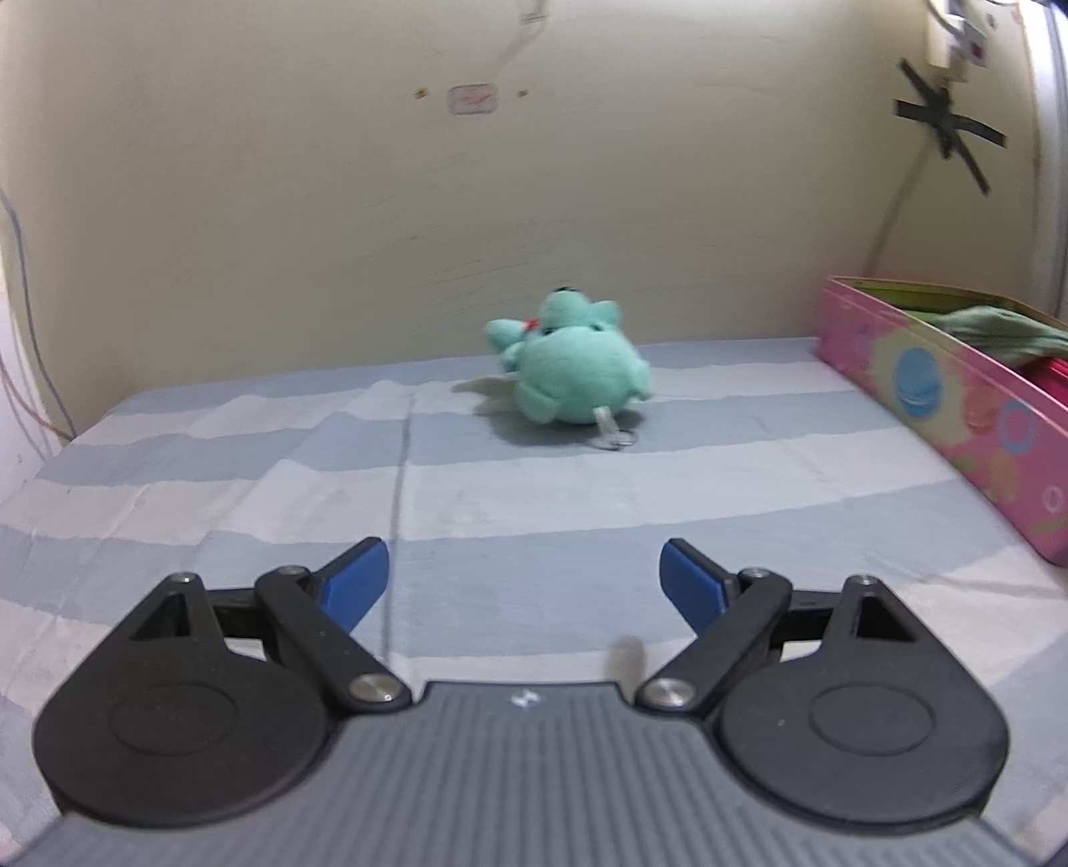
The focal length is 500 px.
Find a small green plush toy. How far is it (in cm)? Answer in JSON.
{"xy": [573, 359], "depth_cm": 26.0}
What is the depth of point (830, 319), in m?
0.339
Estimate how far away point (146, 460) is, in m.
0.279
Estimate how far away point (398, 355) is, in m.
0.404
